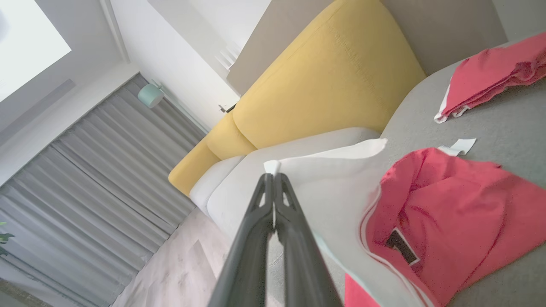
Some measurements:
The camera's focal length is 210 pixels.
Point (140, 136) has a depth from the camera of 3.1 m.
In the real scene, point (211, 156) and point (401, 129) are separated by 2.4 m, point to point.
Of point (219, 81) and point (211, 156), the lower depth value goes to point (219, 81).
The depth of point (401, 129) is 0.5 m.
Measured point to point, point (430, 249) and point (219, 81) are 1.9 m apart.
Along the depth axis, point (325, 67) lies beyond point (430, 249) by 0.5 m.
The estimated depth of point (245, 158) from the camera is 1.5 m.
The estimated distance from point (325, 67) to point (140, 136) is 3.2 m.
